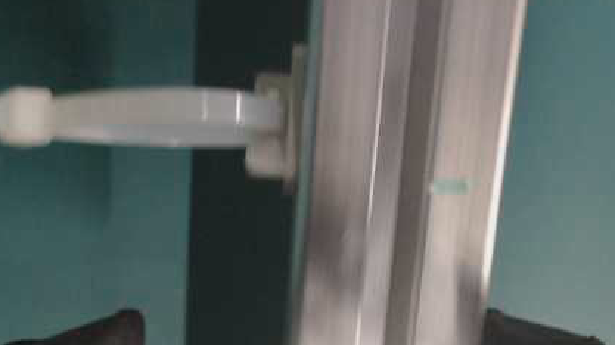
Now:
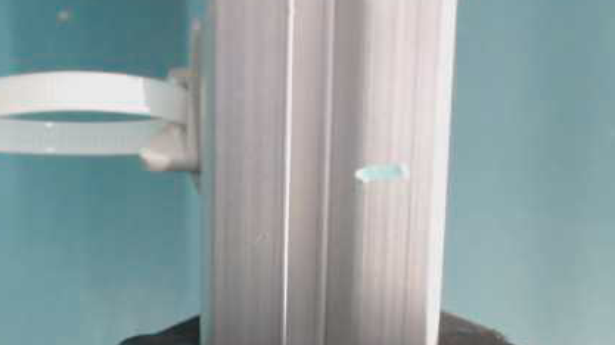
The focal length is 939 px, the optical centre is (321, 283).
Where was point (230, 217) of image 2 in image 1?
moved
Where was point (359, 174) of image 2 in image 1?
moved
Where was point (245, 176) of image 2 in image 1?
moved
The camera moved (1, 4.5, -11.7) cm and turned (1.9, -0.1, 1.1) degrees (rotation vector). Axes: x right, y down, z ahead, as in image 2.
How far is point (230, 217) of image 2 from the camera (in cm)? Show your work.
Match in image 1: it moved, so can't triangulate
Depth by eye: about 11.4 cm
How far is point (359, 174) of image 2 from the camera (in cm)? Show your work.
Match in image 1: it moved, so can't triangulate
Depth by eye: about 11.4 cm
